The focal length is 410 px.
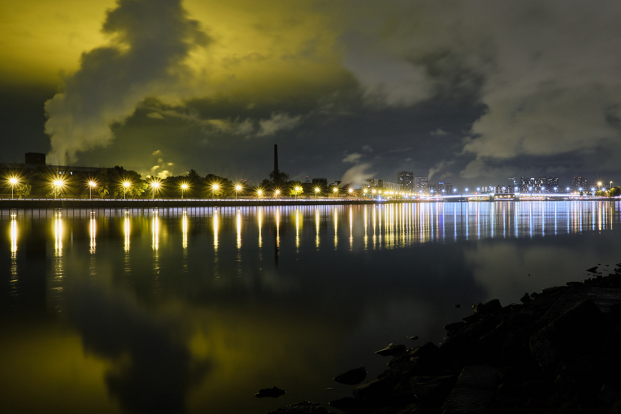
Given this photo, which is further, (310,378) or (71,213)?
(71,213)

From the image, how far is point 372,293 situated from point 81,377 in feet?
28.2

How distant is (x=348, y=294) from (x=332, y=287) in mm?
1223

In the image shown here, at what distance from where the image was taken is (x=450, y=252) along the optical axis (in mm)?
23097

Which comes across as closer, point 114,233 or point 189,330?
point 189,330

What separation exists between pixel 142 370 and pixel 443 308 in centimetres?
800

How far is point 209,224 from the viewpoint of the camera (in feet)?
150

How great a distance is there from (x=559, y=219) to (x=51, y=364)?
6404cm

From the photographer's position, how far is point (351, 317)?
10882mm

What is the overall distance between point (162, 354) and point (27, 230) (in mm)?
34853

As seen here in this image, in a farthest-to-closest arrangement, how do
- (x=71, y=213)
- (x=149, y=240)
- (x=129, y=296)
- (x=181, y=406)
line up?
(x=71, y=213) → (x=149, y=240) → (x=129, y=296) → (x=181, y=406)

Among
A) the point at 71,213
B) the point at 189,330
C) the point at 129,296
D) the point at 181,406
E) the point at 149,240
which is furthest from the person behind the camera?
the point at 71,213

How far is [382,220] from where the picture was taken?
53.3 metres

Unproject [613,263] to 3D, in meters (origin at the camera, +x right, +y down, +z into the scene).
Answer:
(14.64, 2.73, 19.21)

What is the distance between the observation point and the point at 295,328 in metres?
9.93

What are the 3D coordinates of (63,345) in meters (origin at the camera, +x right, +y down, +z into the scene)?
(-5.07, 2.86, 8.85)

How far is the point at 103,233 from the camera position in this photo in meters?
33.8

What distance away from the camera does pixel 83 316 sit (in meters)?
10.9

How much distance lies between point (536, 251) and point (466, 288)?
486 inches

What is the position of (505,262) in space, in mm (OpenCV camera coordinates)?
(9634, 2735, 19943)

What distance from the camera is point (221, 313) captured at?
36.7 ft

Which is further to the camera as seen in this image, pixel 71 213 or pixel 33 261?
pixel 71 213

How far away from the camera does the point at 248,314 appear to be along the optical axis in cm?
1111
